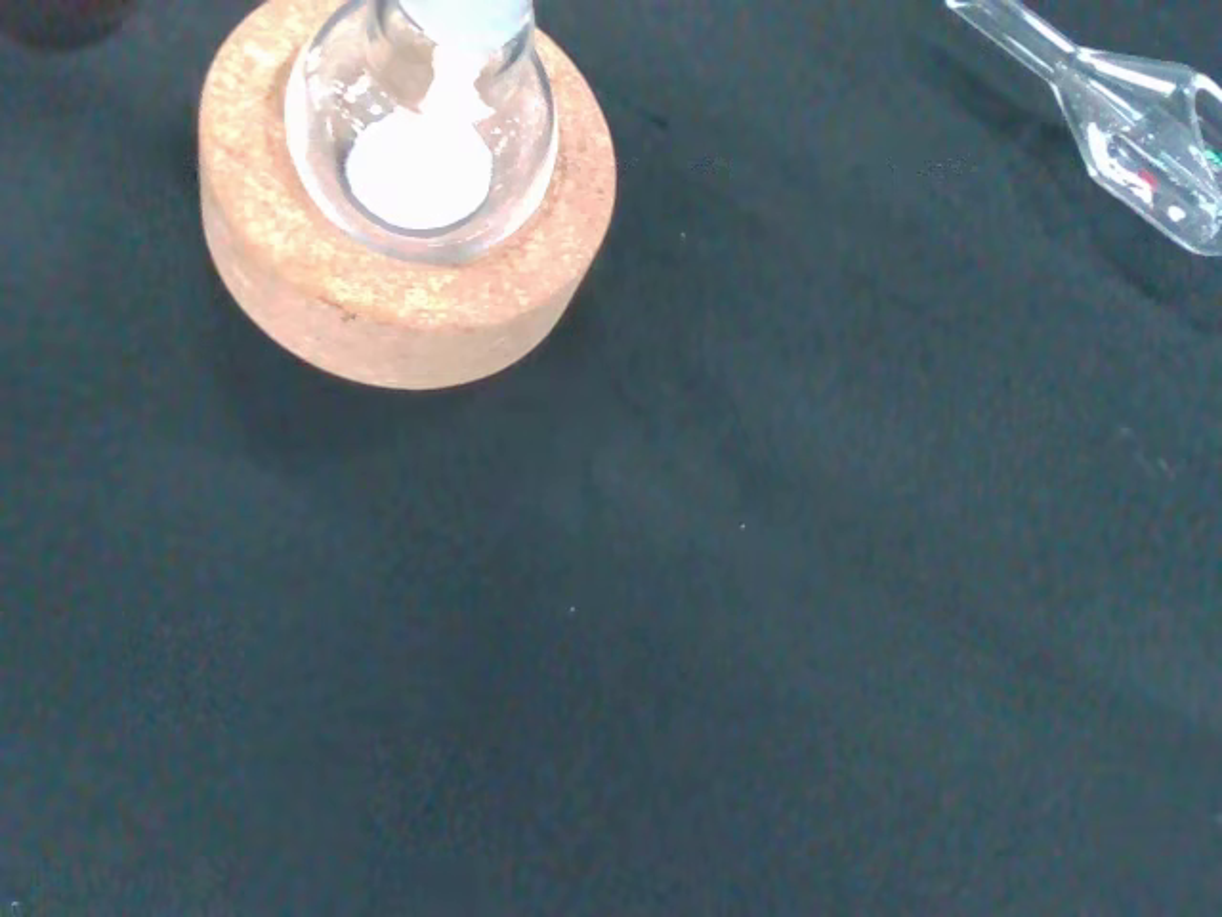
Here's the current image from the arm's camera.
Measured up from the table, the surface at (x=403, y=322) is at 28 millimetres.
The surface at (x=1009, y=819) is 0 millimetres above the table.
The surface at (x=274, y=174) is 31 millimetres above the table.
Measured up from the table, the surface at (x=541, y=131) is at 41 millimetres.
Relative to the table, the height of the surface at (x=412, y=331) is 26 millimetres.
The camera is 220 millimetres above the table.
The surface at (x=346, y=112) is 41 millimetres above the table.
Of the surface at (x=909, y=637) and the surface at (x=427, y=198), the surface at (x=909, y=637) is lower.
